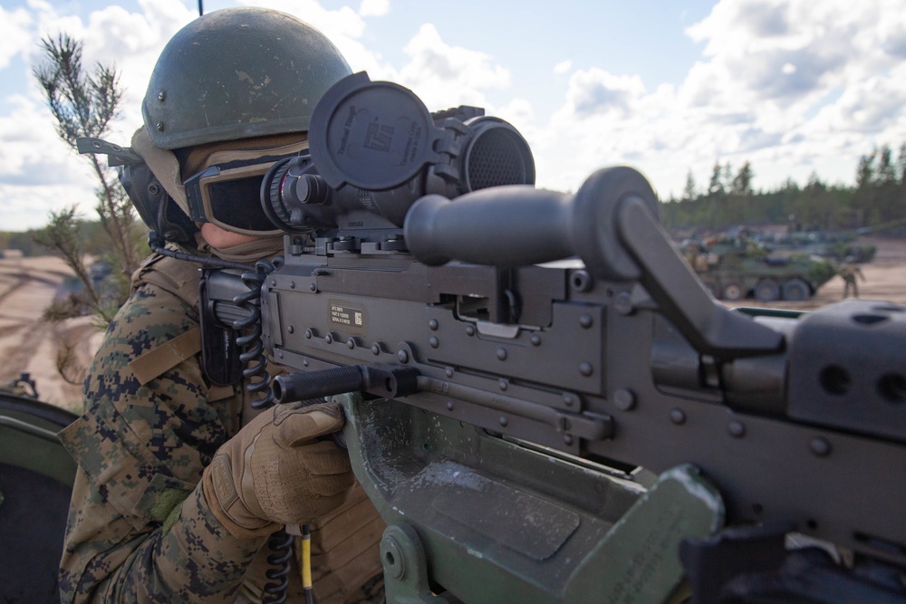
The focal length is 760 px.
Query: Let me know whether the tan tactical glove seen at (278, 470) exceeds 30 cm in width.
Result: No
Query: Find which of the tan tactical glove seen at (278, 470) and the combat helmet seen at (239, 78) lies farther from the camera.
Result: The combat helmet
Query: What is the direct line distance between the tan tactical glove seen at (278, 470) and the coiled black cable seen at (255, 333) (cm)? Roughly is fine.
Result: 16 cm
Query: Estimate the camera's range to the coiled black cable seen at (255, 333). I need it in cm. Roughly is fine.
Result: 71 cm
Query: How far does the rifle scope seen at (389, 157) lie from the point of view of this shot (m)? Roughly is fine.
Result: 0.52 m
